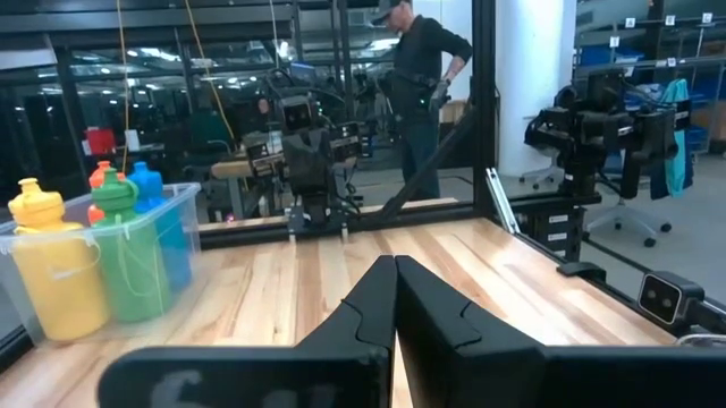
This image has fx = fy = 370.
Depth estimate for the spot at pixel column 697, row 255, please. 230.9 centimetres
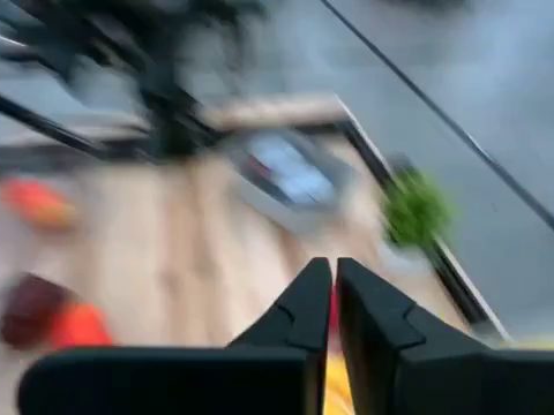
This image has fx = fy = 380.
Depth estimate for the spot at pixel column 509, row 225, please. 176.7 centimetres
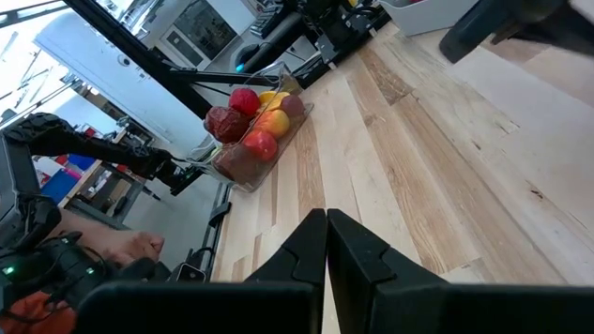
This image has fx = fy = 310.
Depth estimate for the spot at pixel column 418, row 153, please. 34.5 centimetres
